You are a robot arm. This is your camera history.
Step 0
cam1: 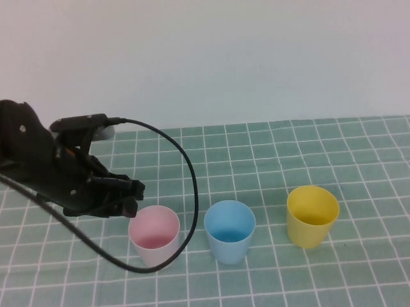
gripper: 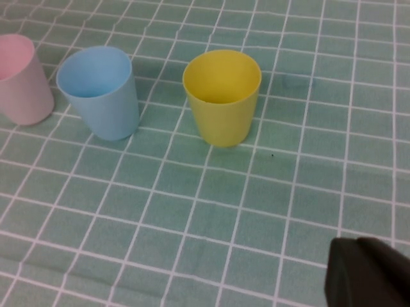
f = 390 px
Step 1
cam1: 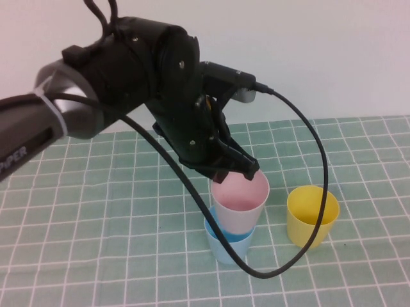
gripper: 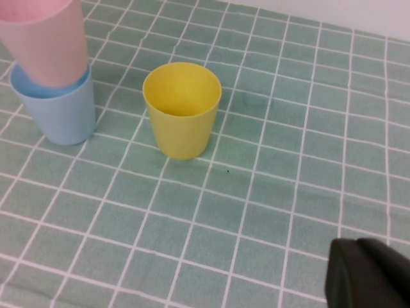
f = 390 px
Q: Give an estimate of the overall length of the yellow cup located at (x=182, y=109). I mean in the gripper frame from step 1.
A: Estimated 10.5 cm.
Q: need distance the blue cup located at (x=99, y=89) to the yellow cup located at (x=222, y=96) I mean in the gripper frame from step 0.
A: Roughly 14.3 cm in a straight line.
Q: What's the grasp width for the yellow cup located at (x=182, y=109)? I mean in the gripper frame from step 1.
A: 6.7 cm
